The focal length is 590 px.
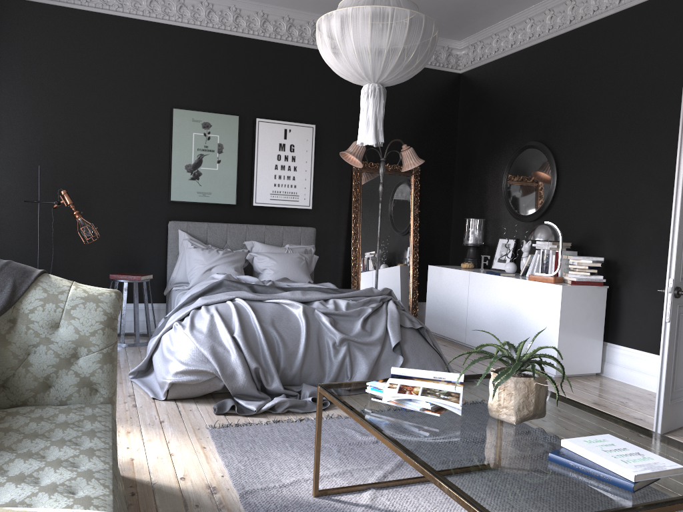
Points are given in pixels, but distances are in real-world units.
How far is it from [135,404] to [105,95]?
388cm

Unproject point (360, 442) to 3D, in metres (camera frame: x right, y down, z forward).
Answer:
(0.12, 1.07, 3.61)

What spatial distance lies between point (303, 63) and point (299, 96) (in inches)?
16.3

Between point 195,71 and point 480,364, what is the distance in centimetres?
459

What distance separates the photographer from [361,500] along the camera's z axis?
2.87m

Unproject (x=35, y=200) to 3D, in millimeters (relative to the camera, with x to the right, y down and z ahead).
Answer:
(-3292, -725, 6352)

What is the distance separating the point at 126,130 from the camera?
664 cm

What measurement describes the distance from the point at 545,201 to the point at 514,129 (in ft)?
3.70

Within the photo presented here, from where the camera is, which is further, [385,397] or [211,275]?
[211,275]

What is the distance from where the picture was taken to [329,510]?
275 centimetres

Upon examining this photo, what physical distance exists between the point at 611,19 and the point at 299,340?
438cm

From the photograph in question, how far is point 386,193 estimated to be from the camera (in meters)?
7.86

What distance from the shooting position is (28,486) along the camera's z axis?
188 cm

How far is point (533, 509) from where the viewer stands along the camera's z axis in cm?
164

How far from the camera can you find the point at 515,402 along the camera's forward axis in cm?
236

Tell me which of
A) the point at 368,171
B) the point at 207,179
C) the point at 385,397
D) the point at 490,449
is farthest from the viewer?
the point at 368,171

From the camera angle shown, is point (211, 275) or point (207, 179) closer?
point (211, 275)

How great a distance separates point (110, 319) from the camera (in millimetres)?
2912

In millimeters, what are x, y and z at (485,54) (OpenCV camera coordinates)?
(1849, -2748, 7607)

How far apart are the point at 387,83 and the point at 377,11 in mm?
486

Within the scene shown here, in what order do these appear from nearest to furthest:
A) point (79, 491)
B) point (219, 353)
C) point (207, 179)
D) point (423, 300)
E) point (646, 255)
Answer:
1. point (79, 491)
2. point (219, 353)
3. point (646, 255)
4. point (207, 179)
5. point (423, 300)

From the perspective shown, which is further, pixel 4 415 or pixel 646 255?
pixel 646 255

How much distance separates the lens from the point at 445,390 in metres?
2.48
